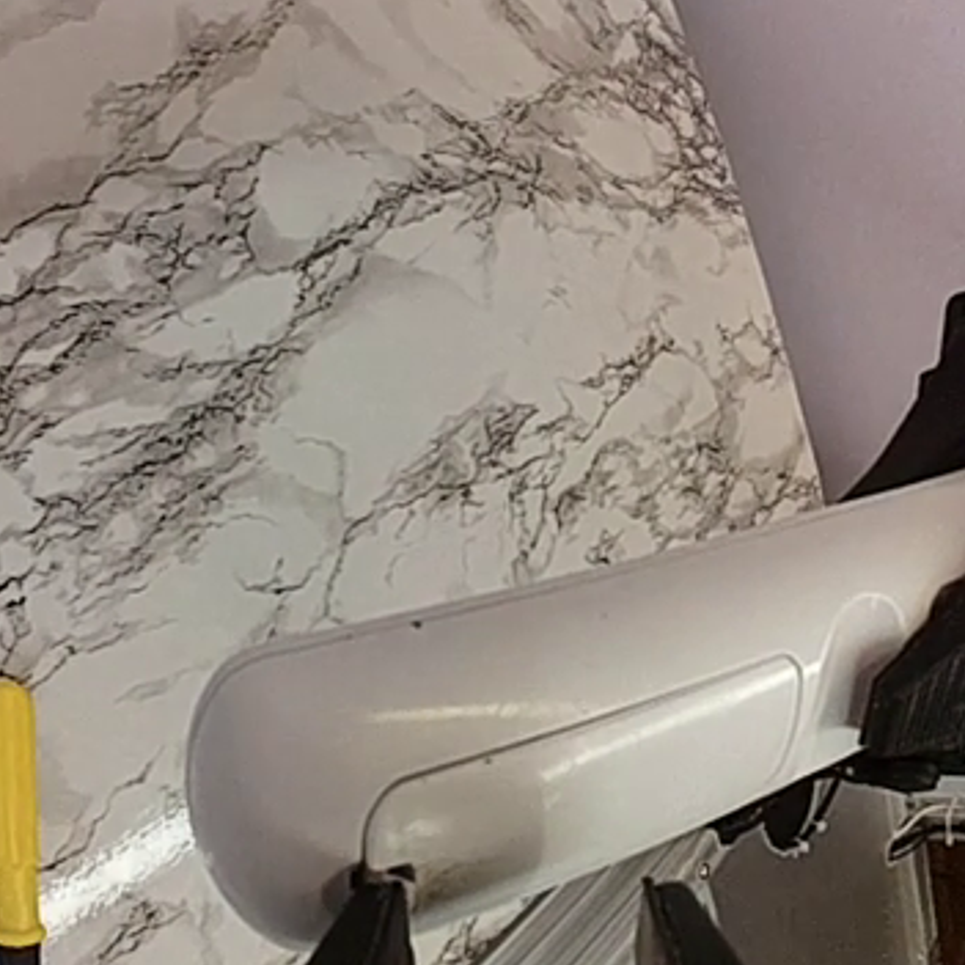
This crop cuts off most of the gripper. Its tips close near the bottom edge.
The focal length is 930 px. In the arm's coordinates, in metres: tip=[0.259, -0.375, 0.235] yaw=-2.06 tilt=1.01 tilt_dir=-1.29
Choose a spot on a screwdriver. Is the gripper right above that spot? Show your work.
Screwdriver: at (6, 705)
Where the gripper would land: (471, 911)
Offset right in the image ≈ 0.008 m, ignoring height (the point only appears left of the landing spot because of the viewpoint)
Offset up in the image ≈ 0.010 m
Image right, in the arm's axes = (cos(yaw), sin(yaw)) = (cos(-2.06), sin(-2.06)) = (-0.470, -0.883)
Image up, in the arm's axes = (-sin(yaw), cos(yaw)) = (0.883, -0.470)
Move = offset right × image right + offset up × image up = 0.008 × (-0.470, -0.883) + 0.010 × (0.883, -0.470) = (0.005, -0.012) m
Goal = tip + move = (0.259, -0.375) + (0.005, -0.012) = (0.264, -0.387) m
Distance to move = √(0.005² + (-0.012)²) = 0.013 m
Lined up (within 0.02 m)? 0.013 < 0.02, so yes
